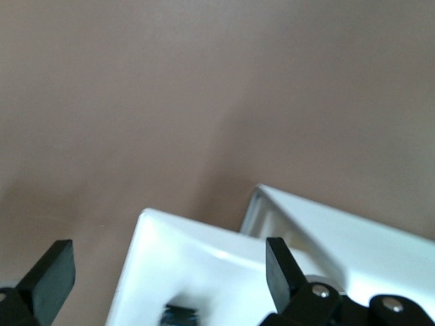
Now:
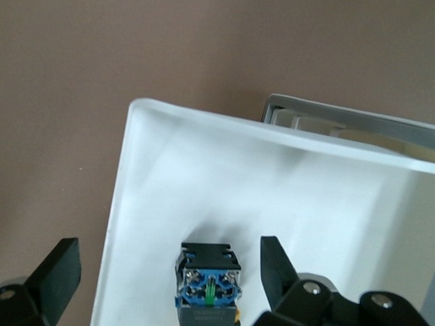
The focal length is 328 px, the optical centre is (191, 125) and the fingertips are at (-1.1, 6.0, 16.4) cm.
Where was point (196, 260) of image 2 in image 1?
[172, 318]
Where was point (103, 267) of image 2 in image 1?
[112, 313]
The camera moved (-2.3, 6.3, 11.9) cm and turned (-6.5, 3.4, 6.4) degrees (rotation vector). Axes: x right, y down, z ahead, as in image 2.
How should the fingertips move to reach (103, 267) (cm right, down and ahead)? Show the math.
Match in image 1: (112, 313)
Lens distortion: small, but the parallax is too slight for a reliable depth
Depth by eye ≈ 20.1 cm
Right of the camera = (x - centre x) × depth / focal length = (103 - 191) × 20.1 / 328 = -5.4 cm
Down from the camera = (y - centre y) × depth / focal length = (267 - 125) × 20.1 / 328 = 8.7 cm
Offset = (right, down, depth) - fingertips = (-5.4, 8.7, 20.1) - (-1.1, 6.0, 16.4) = (-4.3, 2.7, 3.7) cm
Is that point where the fingertips would close? no
